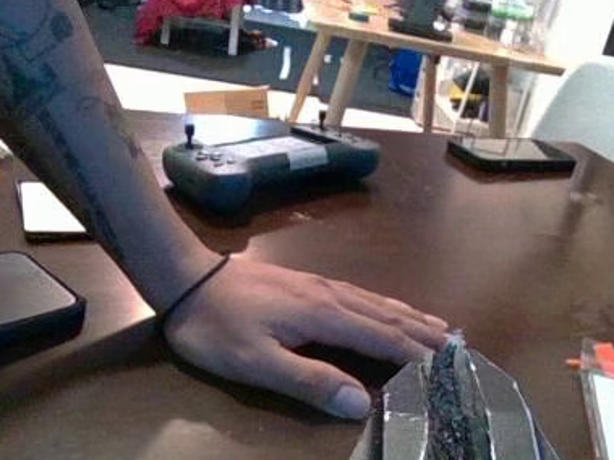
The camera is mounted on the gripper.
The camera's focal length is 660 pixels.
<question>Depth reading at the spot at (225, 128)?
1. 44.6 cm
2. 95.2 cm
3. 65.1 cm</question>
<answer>3.</answer>
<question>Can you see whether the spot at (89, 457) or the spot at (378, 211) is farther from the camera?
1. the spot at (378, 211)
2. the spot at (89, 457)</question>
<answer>1.</answer>
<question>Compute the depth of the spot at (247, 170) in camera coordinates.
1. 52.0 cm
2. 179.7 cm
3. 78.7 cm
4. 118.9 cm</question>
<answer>1.</answer>
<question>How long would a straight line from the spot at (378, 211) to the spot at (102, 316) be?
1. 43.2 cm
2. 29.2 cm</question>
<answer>2.</answer>
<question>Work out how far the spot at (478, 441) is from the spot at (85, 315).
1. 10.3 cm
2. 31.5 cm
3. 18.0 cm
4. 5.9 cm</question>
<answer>2.</answer>
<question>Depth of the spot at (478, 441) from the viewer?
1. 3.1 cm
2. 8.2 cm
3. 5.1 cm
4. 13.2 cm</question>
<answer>2.</answer>
